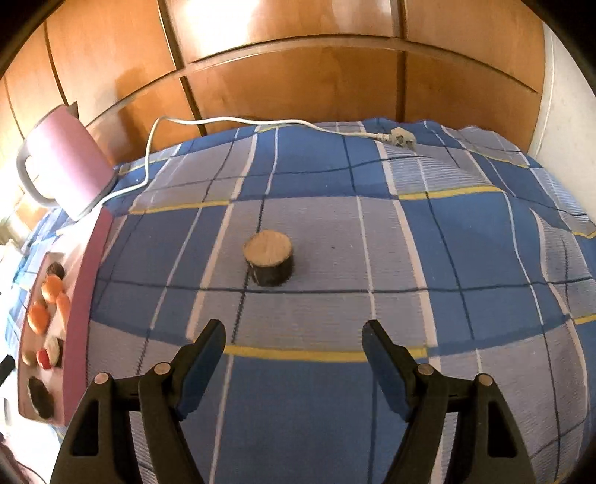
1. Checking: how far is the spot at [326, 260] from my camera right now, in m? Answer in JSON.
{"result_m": 0.177}
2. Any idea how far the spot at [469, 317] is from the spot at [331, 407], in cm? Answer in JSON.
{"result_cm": 11.6}
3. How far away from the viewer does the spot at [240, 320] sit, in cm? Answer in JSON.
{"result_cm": 15.5}
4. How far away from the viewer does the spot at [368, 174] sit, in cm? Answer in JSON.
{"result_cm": 22.6}
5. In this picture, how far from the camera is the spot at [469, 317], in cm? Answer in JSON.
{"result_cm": 12.7}
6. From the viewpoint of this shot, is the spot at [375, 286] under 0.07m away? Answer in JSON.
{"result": false}
